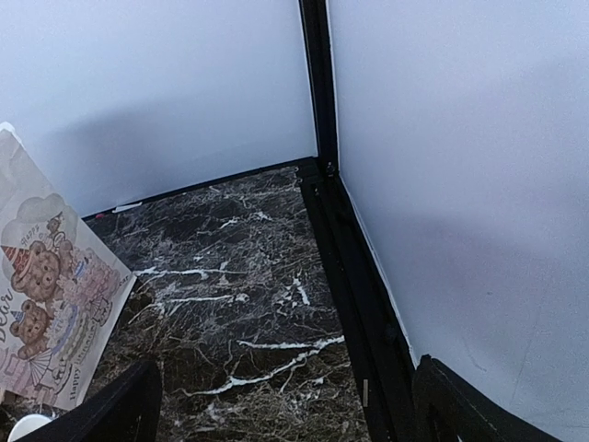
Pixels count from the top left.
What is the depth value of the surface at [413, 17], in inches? The range from the camera to the surface at [413, 17] is 7.0 inches.
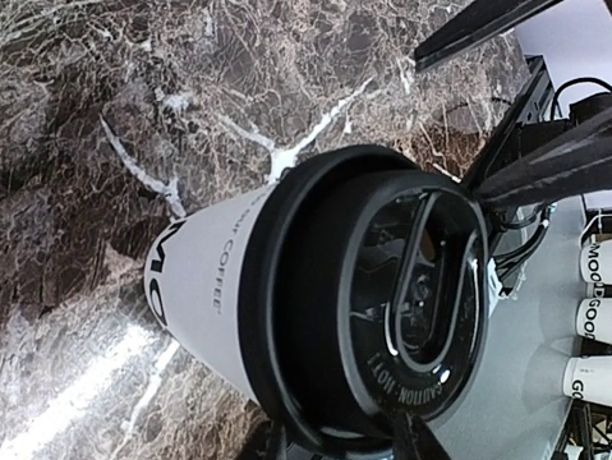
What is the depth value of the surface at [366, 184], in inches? The range from the camera to the surface at [366, 184] is 3.9 inches.
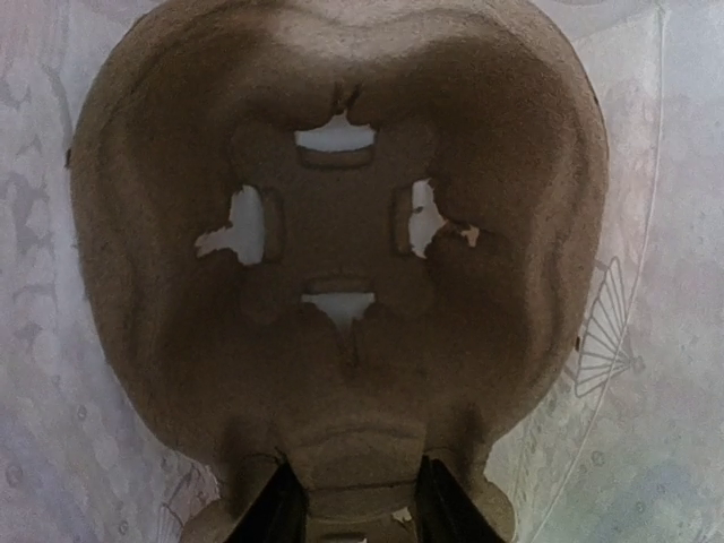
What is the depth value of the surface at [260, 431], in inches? The range from the camera to the surface at [260, 431] is 3.6 inches.
